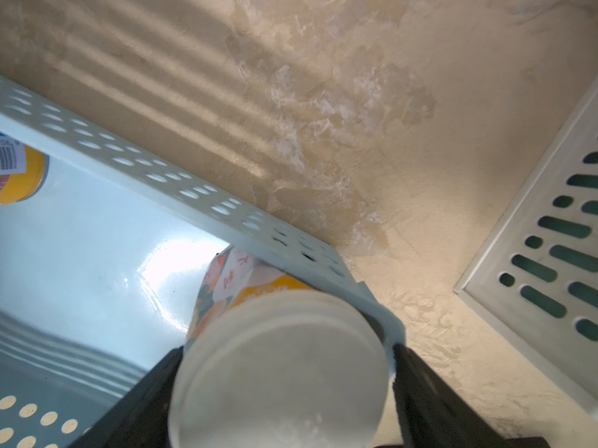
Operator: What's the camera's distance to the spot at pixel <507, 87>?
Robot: 0.152m.
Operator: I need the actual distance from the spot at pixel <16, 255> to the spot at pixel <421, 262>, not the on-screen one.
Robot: 0.284m.
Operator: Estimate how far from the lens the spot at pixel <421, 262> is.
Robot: 0.179m.
